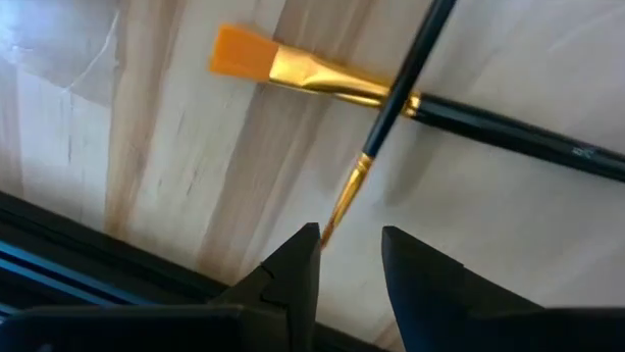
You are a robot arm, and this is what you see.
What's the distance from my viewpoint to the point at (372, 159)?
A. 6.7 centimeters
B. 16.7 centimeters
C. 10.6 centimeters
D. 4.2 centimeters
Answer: C
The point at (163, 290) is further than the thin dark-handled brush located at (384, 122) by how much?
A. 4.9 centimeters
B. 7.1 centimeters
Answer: A
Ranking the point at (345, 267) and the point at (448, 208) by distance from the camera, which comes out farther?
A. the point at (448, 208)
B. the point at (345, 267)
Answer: B
